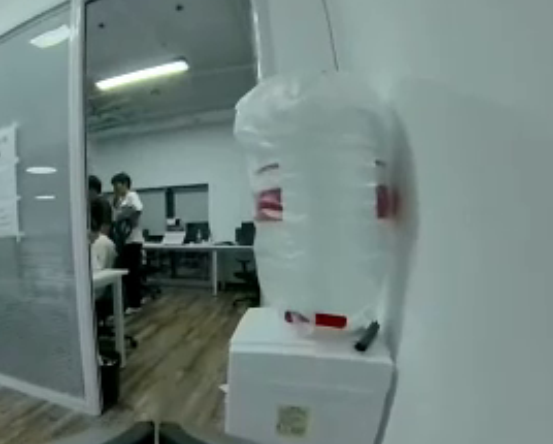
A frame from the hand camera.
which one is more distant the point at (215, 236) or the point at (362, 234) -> the point at (215, 236)
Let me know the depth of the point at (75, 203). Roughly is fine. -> around 1.3 m
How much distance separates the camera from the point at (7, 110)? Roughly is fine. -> around 1.4 m
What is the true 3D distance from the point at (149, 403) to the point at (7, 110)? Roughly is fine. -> around 2.0 m
